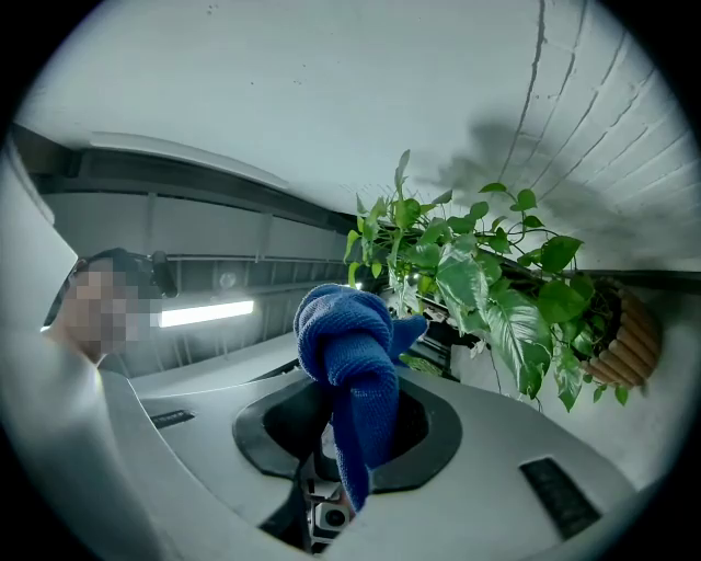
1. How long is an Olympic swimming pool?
An Olympic swimming pool is 50 metres long.
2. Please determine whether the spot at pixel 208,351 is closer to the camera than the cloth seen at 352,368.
nope
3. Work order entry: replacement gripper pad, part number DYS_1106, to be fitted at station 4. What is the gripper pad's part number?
The gripper pad's part number is DYS_1106.
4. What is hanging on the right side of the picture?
A leafy potted plant
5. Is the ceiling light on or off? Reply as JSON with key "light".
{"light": "on"}
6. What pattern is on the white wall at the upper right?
Brick-like lines
